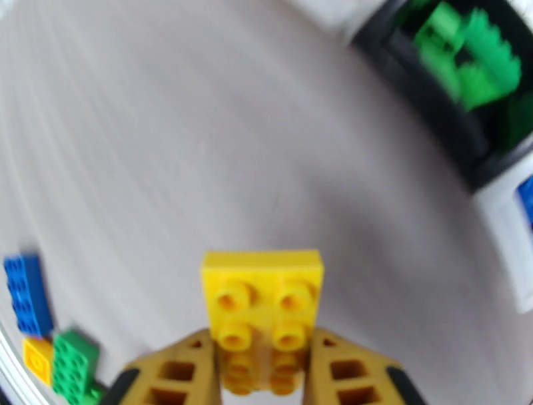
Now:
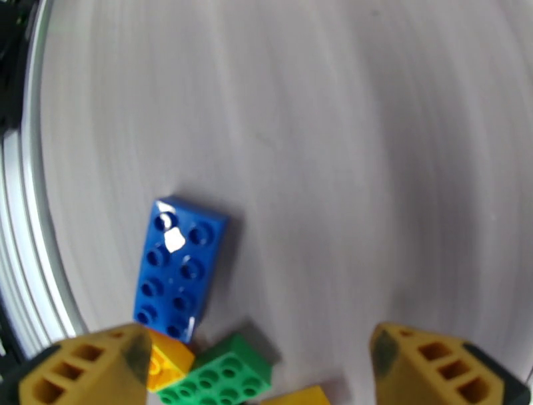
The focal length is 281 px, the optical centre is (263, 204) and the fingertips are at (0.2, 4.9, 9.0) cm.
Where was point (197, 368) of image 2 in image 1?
[54, 357]
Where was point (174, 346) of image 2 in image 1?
[39, 342]
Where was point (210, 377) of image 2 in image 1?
[59, 362]
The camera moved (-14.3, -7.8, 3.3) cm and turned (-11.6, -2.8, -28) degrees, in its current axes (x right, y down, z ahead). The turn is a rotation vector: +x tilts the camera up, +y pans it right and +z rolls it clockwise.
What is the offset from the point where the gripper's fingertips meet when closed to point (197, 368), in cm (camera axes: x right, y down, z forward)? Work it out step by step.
Same point in image 1: (54, 357)
Lens distortion: small
Corrected for the turn = (54, 357) rotated by (11.6, 2.8, 28) degrees = (53, 188)
Disparity in y = 188 − 368 = -180 px
Pixels from centre = 188 − 204 = -16 px
Depth = (focal length × move down − pixels from centre × move ahead) / disparity = (281 × (-7.8) − (-16) × 3.3) / (-180) = (-2191.8 − (-52.8)) / (-180) = -2139 / (-180) = 11.9 cm
Right of the camera ≈ -3.3 cm
Down from the camera ≈ 8.2 cm
Offset = (right, down, depth) − fingertips = (-3.3, 8.2, 11.9) − (0.2, 4.9, 9.0) = (-3.5, 3.3, 2.9) cm
Would the fingertips close on that exact spot? no
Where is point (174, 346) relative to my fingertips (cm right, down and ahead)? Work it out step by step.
Same point in image 1: (39, 342)
Lens distortion: small
Corrected for the turn = (39, 342) rotated by (11.6, 2.8, 28) degrees = (45, 169)
Disparity in y = 169 − 346 = -177 px
Pixels from centre = 169 − 204 = -35 px
Depth = (focal length × move down − pixels from centre × move ahead) / disparity = (281 × (-7.8) − (-35) × 3.3) / (-177) = (-2191.8 − (-115.5)) / (-177) = -2076.3 / (-177) = 11.7 cm
Right of the camera ≈ -4.3 cm
Down from the camera ≈ 6.9 cm
Offset = (right, down, depth) − fingertips = (-4.3, 6.9, 11.7) − (0.2, 4.9, 9.0) = (-4.5, 2.0, 2.7) cm
Would the fingertips close on that exact spot? no
